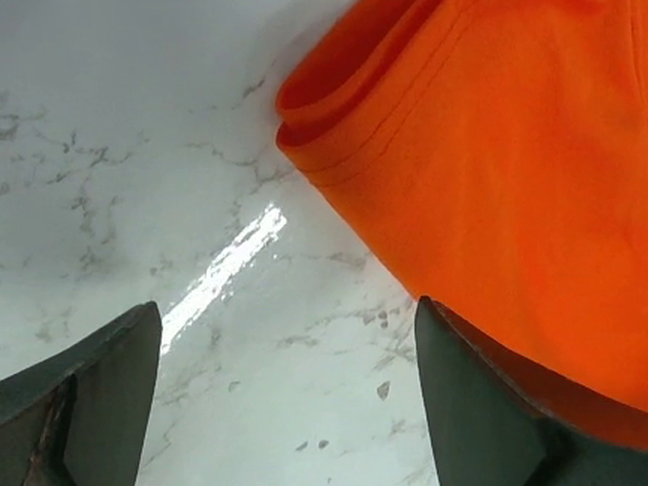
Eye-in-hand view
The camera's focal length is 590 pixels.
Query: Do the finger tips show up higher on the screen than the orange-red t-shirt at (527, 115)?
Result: No.
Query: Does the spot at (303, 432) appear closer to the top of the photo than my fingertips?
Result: No.
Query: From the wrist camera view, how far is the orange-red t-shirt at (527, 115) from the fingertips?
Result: About 11.2 cm.
